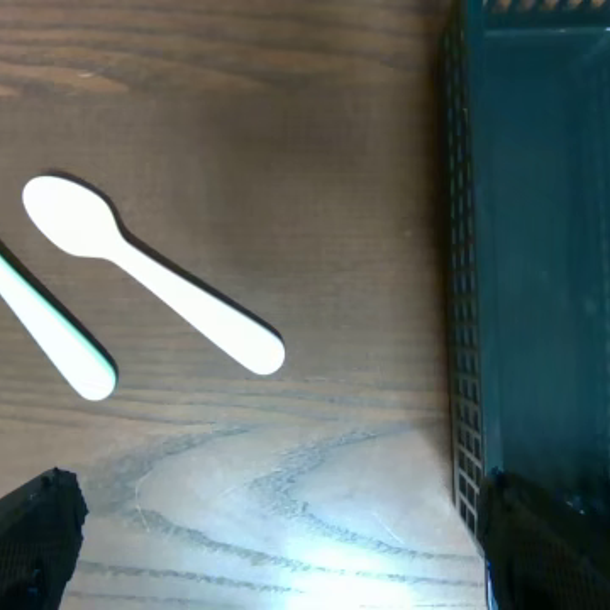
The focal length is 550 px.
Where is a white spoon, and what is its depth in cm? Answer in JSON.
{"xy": [70, 212], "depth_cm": 29.2}
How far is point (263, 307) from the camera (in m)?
0.293
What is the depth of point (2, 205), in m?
0.296
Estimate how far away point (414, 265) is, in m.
0.293
